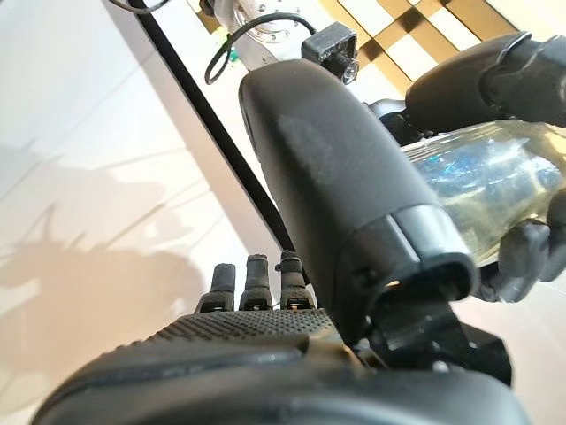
From the lens, the surface at (267, 231) is about thirty-five centimetres away.
The segment joining the surface at (510, 336) and the surface at (267, 231) has a length of twenty-nine centimetres.
From the viewpoint of this photo, the surface at (510, 336) is twenty-eight centimetres away.
